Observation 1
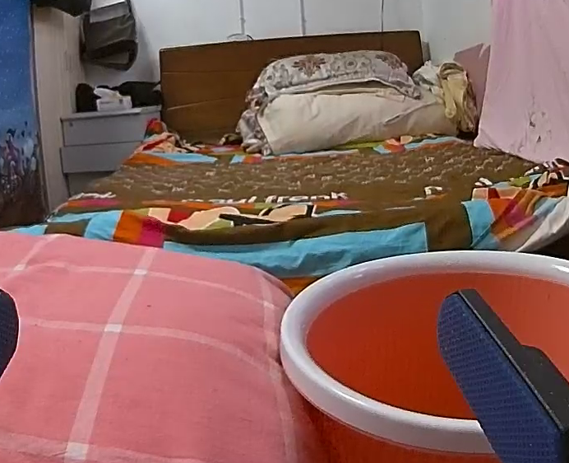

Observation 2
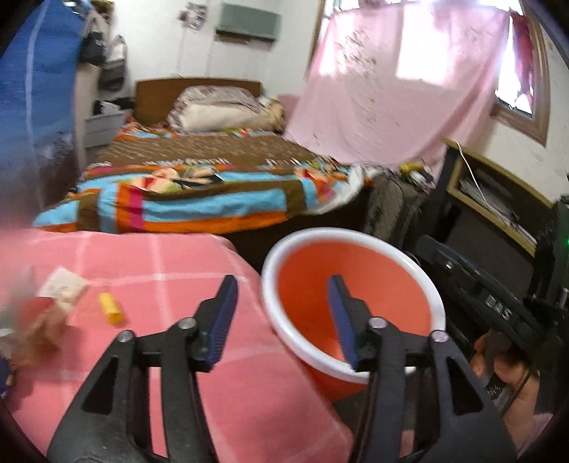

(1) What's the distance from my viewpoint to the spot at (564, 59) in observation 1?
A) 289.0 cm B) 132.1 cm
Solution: B) 132.1 cm
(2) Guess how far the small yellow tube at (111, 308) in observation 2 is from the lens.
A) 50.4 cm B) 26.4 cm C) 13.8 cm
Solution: C) 13.8 cm
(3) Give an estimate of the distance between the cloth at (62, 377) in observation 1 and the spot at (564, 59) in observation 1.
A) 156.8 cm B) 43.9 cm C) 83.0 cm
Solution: A) 156.8 cm
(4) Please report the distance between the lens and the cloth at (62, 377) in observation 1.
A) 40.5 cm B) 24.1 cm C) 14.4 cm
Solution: B) 24.1 cm
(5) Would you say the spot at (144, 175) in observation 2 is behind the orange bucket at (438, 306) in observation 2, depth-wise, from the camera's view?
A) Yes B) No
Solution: A) Yes
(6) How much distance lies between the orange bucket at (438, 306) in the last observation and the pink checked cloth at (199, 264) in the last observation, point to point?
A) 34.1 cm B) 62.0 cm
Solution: A) 34.1 cm
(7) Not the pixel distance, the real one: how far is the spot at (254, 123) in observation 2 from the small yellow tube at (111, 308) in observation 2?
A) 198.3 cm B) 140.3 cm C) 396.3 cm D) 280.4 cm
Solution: A) 198.3 cm
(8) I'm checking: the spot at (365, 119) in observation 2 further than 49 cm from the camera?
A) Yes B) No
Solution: A) Yes
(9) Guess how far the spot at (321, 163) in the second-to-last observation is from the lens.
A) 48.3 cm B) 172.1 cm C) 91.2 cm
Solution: B) 172.1 cm
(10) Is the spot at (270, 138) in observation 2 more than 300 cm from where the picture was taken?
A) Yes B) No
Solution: B) No
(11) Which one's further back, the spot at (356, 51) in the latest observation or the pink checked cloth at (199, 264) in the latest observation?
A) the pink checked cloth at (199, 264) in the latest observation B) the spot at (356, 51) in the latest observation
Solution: B) the spot at (356, 51) in the latest observation
